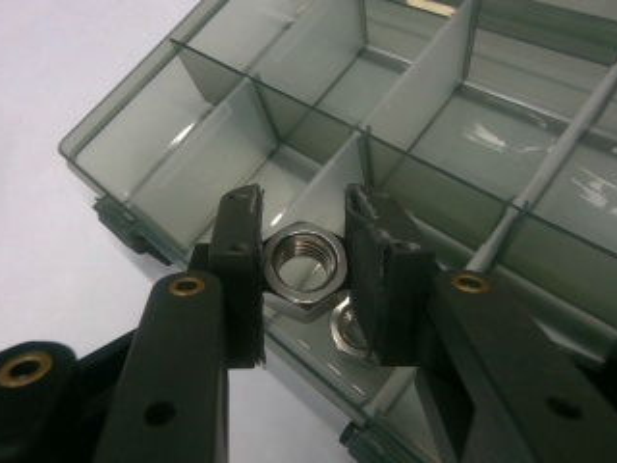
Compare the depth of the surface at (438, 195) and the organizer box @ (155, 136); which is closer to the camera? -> surface at (438, 195)
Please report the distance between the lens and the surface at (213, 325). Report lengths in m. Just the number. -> 0.062
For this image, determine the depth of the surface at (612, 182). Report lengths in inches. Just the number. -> 5.9
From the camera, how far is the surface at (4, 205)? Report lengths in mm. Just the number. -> 207
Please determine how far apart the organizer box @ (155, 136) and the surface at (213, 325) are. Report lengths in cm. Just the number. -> 14.6
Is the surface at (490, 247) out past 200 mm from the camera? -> no
